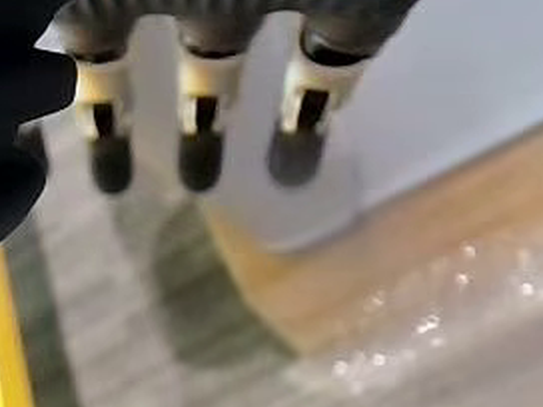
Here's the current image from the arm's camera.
Operator: How far is point (238, 378) from where the picture was taken? Tell me briefly.
Robot: About 62.5 cm.
Operator: Find the depth of point (534, 314). Tell me briefly.
Robot: Around 58.9 cm.
Operator: hey which is further back, point (54, 84) or point (282, 402)
Tell me briefly.
Robot: The farther one is point (282, 402).
Operator: At what distance from the camera does point (68, 398) appear? Tell me briefly.
Robot: Estimated at 65.3 cm.
